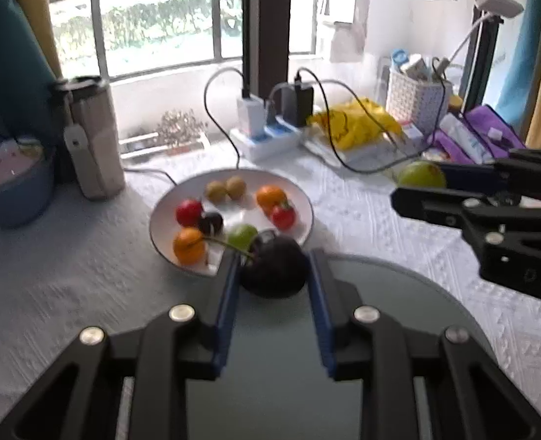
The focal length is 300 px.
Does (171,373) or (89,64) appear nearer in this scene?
(171,373)

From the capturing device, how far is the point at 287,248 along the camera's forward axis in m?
0.115

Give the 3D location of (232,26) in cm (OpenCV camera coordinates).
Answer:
(-25.1, -123.7, 164.2)

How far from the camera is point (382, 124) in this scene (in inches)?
17.41

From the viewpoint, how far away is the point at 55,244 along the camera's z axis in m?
0.305

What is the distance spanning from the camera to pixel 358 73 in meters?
2.030

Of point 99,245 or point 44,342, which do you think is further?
point 99,245

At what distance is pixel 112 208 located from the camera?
364 mm

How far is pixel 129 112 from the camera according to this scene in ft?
5.233

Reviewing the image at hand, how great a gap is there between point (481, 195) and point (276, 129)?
0.393 m

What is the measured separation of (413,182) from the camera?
0.492 ft

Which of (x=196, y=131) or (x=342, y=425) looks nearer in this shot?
(x=342, y=425)

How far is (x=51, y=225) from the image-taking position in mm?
327

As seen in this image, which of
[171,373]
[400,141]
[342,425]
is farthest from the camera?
[400,141]

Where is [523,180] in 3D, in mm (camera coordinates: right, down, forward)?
(143, -17, 125)

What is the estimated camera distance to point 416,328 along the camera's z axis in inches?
9.66

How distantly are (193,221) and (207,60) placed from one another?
172.5 centimetres

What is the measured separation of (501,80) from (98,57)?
2.156m

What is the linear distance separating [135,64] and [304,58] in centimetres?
118.2

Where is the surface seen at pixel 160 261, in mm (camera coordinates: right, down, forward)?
(-117, 46, 308)

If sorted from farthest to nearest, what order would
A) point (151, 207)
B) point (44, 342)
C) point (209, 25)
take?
point (209, 25)
point (151, 207)
point (44, 342)

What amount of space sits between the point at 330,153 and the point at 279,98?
0.440 ft

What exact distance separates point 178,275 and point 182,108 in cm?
167.6
